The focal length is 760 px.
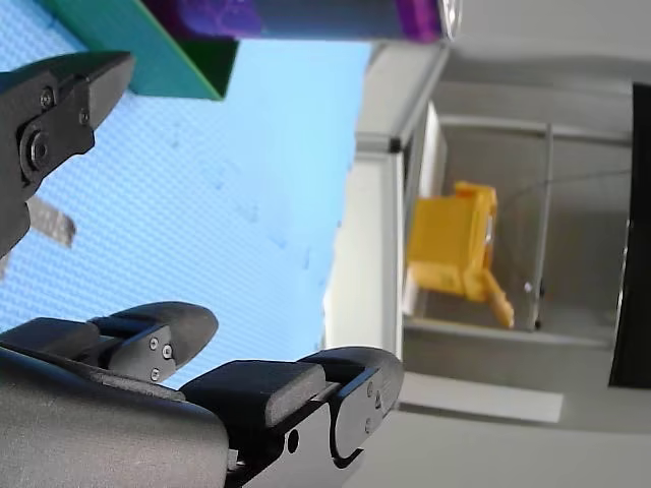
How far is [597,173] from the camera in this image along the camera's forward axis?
2194mm

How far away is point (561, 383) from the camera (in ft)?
6.604

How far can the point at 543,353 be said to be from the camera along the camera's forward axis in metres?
2.068

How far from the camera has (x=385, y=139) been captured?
1.549 m

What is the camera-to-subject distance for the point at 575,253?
6.988 ft

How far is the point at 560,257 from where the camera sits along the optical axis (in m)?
2.142

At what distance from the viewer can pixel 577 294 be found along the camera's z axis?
2.082m
